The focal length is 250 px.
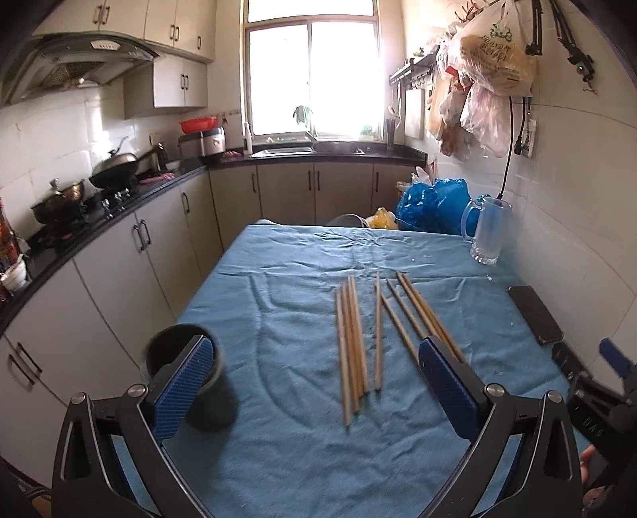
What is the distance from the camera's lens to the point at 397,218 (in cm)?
93.1

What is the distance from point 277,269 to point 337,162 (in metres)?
1.139

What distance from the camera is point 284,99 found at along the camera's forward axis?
5.612ft

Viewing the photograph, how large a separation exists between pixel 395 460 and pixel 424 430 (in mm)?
50

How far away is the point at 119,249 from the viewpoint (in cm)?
76.0

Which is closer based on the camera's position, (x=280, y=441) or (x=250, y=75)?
(x=280, y=441)

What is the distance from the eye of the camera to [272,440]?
0.208 m

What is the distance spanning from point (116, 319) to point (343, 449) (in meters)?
1.000

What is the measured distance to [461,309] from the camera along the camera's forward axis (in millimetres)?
372

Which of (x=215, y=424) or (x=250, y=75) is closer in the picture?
(x=215, y=424)

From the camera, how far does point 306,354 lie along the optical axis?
310 mm

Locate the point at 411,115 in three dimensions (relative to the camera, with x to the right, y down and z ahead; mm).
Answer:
(663, -1059, 1383)

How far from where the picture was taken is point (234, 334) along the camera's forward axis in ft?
1.106

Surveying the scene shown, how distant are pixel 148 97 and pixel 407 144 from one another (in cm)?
187.4

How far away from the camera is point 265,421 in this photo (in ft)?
0.748

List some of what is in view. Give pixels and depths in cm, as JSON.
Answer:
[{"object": "blue tablecloth", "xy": [302, 450], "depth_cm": 19.9}, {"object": "dark grey utensil cup", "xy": [161, 349], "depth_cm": 19.9}]

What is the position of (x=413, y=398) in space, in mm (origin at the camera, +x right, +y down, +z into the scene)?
(117, 158, 247)

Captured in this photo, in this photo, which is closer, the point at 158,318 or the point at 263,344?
the point at 263,344
